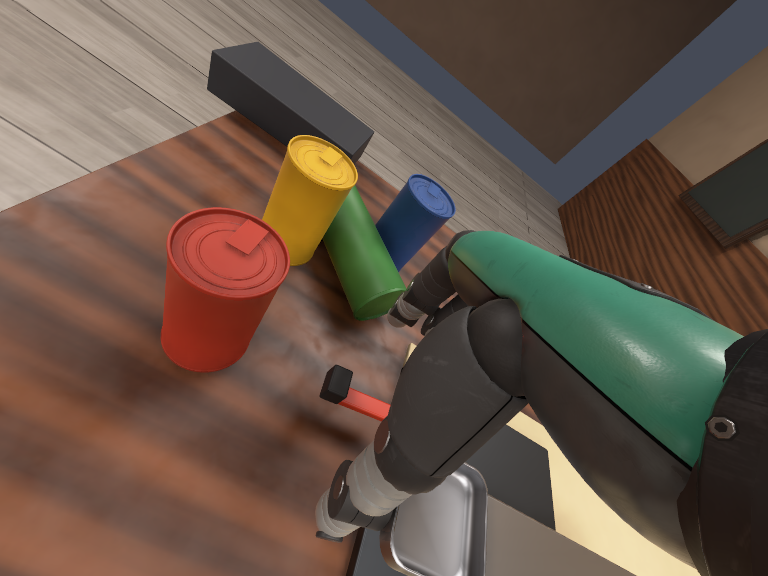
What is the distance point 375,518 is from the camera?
5.27 inches

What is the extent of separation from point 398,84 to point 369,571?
3766 mm

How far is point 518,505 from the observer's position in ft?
0.977

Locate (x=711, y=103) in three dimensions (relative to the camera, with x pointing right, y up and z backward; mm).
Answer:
(2786, 1570, -2680)

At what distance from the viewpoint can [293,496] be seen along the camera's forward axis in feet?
0.721

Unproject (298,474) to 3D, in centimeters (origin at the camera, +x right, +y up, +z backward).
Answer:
(-6.2, -13.5, -22.8)

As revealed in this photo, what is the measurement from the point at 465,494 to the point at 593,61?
229.17 inches

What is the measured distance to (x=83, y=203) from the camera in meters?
0.252

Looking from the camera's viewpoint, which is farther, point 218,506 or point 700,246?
point 700,246

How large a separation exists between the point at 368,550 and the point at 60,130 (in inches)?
62.08

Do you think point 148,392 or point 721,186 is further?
point 721,186

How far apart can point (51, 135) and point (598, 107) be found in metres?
5.826

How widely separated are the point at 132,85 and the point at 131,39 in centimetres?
37.5

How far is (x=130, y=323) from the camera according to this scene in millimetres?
225

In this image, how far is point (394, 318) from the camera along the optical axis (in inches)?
9.55

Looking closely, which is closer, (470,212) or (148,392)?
(148,392)

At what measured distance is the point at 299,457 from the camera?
0.770ft

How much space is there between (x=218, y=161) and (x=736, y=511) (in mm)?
422

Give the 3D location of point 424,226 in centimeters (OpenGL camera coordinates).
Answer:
(4.2, 6.4, -32.9)

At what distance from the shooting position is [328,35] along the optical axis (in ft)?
9.598

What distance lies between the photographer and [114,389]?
0.201 meters

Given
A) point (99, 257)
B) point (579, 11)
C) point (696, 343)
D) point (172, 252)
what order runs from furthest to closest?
point (579, 11)
point (99, 257)
point (172, 252)
point (696, 343)

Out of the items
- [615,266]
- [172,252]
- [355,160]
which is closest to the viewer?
[172,252]
